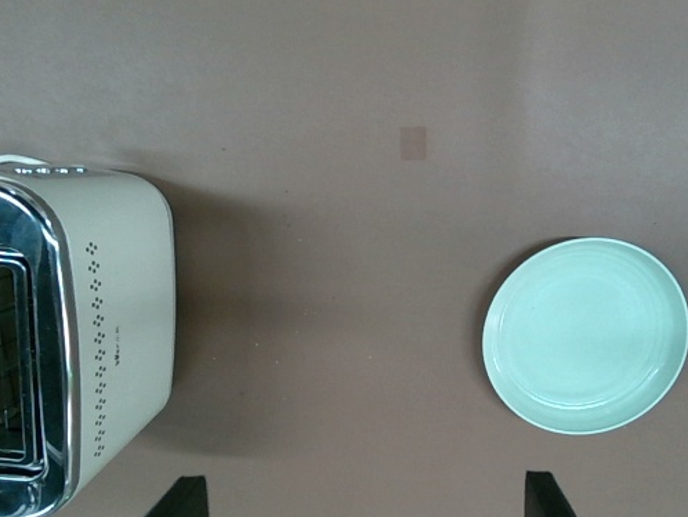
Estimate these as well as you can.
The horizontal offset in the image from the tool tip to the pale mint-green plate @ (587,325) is 0.191 meters right.
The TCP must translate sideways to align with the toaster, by 0.210 meters left.
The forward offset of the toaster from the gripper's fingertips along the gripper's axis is 0.187 meters.
